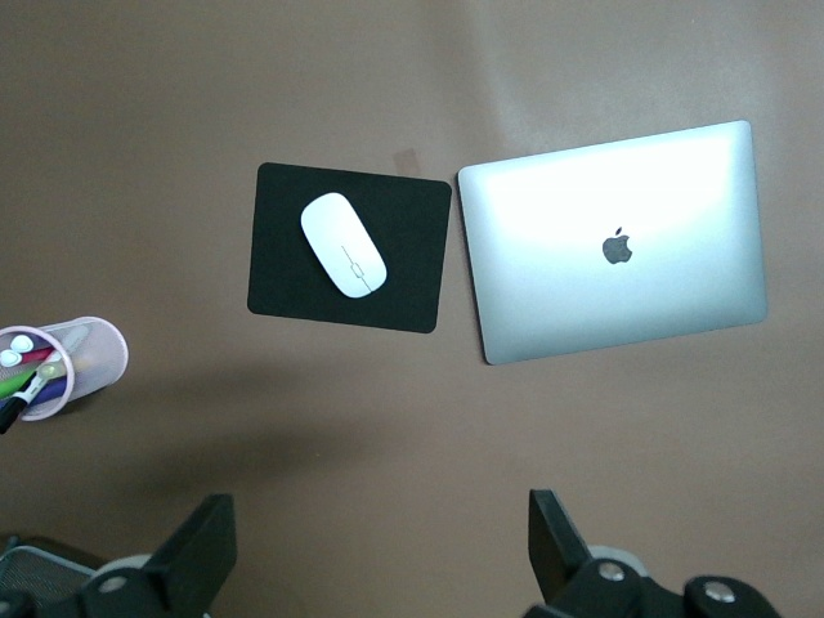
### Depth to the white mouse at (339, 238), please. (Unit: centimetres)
50.8

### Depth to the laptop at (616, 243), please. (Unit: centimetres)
51.7

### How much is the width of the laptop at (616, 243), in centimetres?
20.8

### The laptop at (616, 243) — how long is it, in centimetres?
30.1

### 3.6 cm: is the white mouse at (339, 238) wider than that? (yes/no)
Yes

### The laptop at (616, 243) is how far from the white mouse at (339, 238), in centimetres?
28.6

